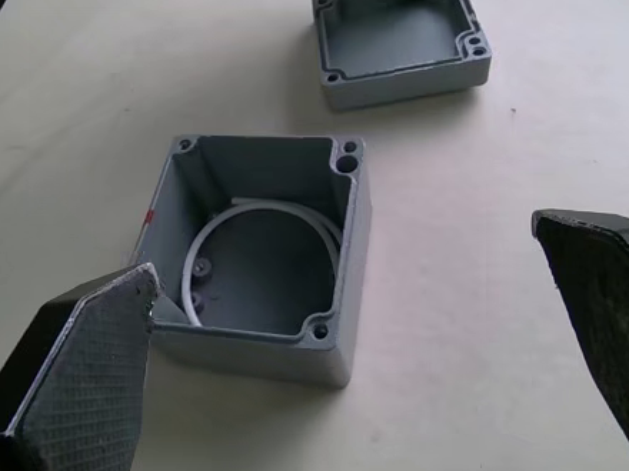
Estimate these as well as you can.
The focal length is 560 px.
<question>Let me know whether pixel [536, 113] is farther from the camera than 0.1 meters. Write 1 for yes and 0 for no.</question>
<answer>1</answer>
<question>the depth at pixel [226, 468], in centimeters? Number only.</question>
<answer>17.4</answer>
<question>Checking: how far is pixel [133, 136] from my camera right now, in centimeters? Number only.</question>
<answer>25.4</answer>
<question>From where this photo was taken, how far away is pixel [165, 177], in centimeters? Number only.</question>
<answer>20.2</answer>
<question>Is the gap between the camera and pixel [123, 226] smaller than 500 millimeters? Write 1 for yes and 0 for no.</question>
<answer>1</answer>
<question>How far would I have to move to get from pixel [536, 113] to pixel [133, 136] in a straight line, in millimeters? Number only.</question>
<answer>175</answer>
